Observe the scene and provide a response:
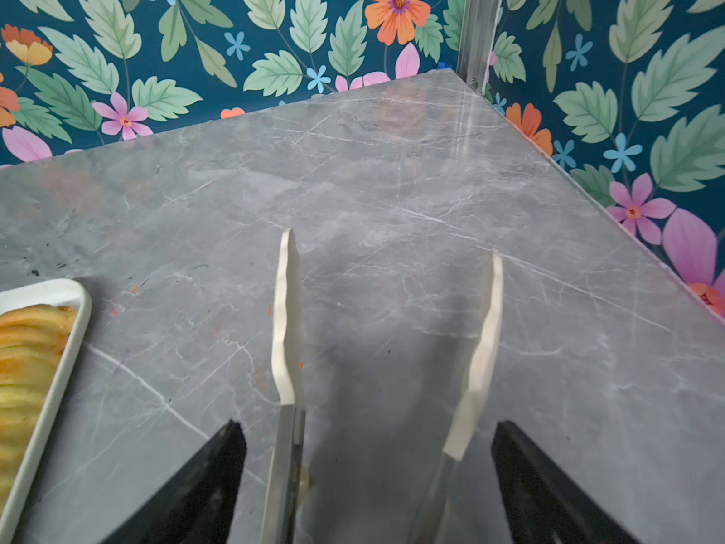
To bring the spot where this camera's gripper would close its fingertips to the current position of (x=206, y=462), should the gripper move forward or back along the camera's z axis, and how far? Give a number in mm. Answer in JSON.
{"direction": "back", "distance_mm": 23}

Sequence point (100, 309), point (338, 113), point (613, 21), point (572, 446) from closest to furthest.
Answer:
point (572, 446), point (100, 309), point (613, 21), point (338, 113)

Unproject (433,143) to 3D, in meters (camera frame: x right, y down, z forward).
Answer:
(0.074, -0.123, 0.308)

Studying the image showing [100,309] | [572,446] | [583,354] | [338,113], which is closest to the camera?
[572,446]

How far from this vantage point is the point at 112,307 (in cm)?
22.8

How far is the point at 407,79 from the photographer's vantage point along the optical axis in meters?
0.396

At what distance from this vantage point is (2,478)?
0.153 meters

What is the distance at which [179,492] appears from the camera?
0.064 meters

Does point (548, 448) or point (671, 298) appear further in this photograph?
point (671, 298)

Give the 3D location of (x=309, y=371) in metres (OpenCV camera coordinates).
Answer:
(-0.031, 0.056, 0.186)

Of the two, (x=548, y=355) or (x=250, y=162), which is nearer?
(x=548, y=355)

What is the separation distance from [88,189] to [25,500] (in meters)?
0.273

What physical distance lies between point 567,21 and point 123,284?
45.8cm

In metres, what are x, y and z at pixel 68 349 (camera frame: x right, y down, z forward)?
(-0.183, 0.045, 0.194)

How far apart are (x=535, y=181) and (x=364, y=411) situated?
22.7 cm

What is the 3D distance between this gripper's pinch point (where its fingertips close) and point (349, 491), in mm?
75

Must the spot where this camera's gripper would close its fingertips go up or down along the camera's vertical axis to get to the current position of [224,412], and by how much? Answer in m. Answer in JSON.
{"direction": "down", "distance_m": 0.027}

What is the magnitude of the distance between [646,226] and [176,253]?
0.409 meters

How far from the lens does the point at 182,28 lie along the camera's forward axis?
0.343 metres

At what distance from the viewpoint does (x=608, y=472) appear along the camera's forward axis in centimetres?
14.3

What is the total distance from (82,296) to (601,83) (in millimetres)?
458

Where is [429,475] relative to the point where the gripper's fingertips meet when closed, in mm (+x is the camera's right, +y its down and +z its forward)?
(32, 45, 54)

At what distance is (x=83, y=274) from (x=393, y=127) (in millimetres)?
314

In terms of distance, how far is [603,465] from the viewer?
0.145 metres

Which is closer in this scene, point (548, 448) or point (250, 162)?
point (548, 448)

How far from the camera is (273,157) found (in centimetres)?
32.4

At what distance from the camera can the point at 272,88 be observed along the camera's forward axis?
15.98 inches
